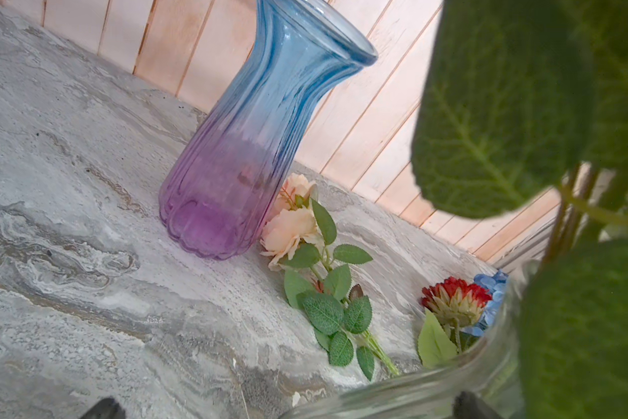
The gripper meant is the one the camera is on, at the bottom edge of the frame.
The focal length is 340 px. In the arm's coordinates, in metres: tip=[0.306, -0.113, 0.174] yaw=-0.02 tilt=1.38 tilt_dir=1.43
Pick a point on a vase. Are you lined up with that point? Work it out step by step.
Vase: at (310, 50)
Going straight down, the gripper lands: below the image
Error right in the image ≈ -0.007 m
Error up in the image ≈ 0.187 m
Image right, in the arm's axes = (cos(yaw), sin(yaw)) = (cos(-0.02), sin(-0.02)) = (1.000, -0.020)
Image up, in the arm's axes = (-sin(yaw), cos(yaw)) = (0.020, 1.000)
Move = error right × image right + error up × image up = -0.007 × (1.000, -0.020) + 0.187 × (0.020, 1.000) = (-0.003, 0.187) m
Goal = tip + move = (0.306, -0.113) + (-0.003, 0.187) = (0.303, 0.074) m
Distance to move = √((-0.003)² + 0.187²) = 0.187 m
Lined up (within 0.02 m)? 0.187 ≥ 0.02, so no
